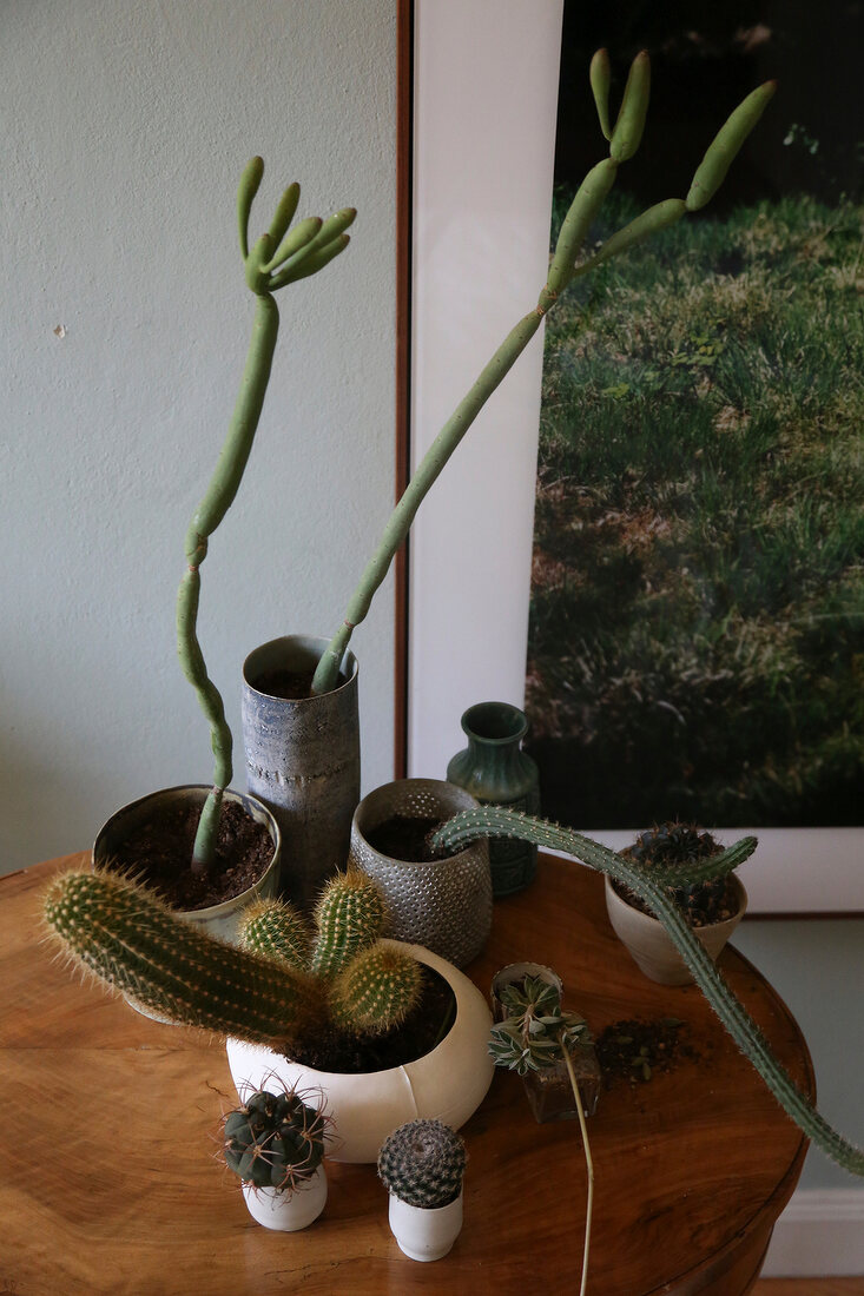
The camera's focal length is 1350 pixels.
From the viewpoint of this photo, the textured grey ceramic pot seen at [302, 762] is 1.15 meters away.
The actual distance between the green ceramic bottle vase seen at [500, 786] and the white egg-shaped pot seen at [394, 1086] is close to 0.33 meters.
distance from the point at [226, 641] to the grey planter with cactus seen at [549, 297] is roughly 0.62 meters
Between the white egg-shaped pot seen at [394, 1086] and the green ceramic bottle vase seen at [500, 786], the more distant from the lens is the green ceramic bottle vase.
